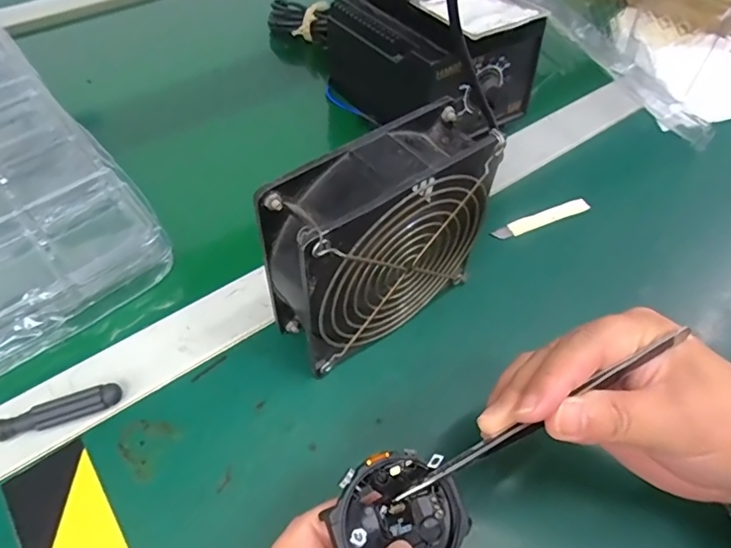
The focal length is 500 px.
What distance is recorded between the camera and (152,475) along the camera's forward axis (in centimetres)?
25.6

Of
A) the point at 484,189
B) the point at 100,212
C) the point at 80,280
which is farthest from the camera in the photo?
the point at 100,212

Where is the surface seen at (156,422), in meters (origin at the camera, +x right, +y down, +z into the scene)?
(-0.113, 0.080, 0.272)

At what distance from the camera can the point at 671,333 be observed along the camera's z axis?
0.206 meters

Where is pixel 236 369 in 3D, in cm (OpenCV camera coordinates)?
(-7.5, 5.5, 29.3)

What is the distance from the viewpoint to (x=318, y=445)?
268 millimetres

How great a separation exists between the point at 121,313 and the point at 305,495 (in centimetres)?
17.6

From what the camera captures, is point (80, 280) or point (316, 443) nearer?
point (316, 443)

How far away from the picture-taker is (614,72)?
43.4cm

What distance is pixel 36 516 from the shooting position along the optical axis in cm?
24.3

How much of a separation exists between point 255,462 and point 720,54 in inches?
21.79

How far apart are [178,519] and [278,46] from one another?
1.540 feet

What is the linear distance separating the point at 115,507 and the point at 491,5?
1.315 ft

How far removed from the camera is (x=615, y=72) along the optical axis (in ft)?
1.422

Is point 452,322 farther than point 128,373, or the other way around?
point 452,322

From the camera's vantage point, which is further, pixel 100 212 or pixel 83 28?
pixel 83 28

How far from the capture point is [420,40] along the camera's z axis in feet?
1.202

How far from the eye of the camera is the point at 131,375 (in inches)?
11.26

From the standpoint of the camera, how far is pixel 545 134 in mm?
432

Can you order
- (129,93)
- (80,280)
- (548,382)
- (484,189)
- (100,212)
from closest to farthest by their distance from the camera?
1. (548,382)
2. (484,189)
3. (80,280)
4. (100,212)
5. (129,93)

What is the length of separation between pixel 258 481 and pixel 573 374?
0.538 ft

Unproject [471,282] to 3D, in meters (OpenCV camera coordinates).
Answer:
(0.071, 0.006, 0.336)

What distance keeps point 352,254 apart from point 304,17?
1.252 feet
